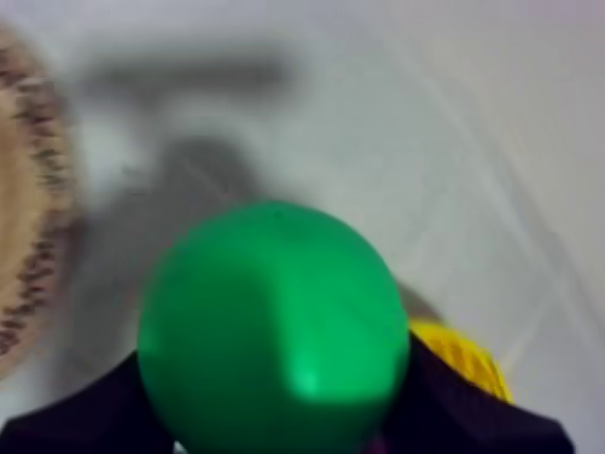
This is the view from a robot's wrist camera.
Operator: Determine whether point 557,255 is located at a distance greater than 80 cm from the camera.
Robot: No
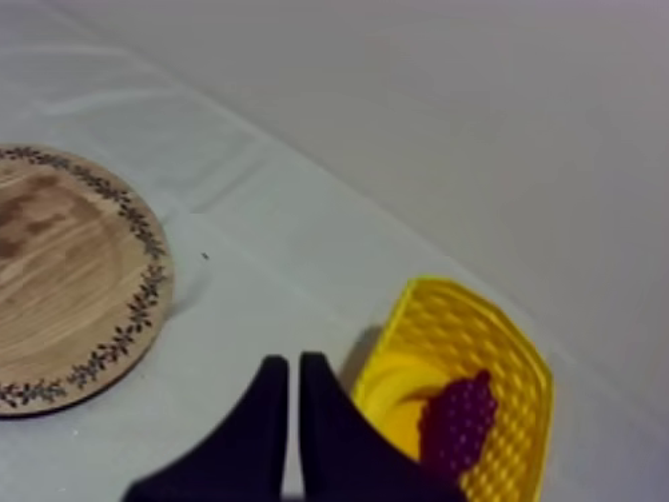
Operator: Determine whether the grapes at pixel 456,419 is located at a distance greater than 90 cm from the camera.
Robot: No
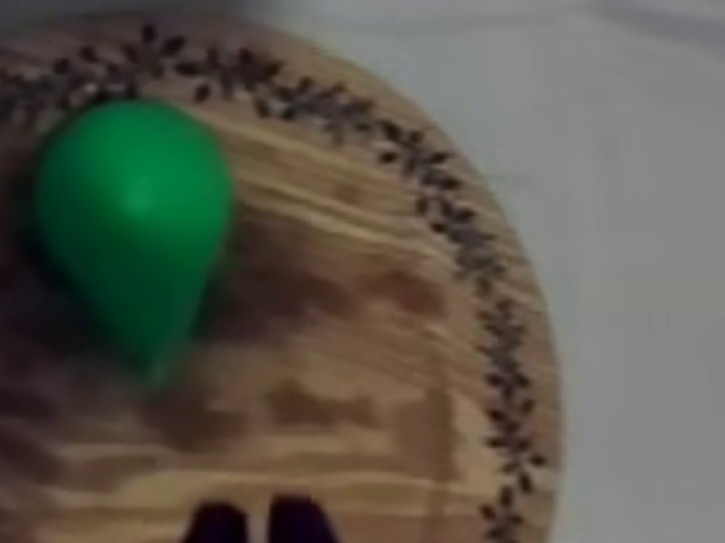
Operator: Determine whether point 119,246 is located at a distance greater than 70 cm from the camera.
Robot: No
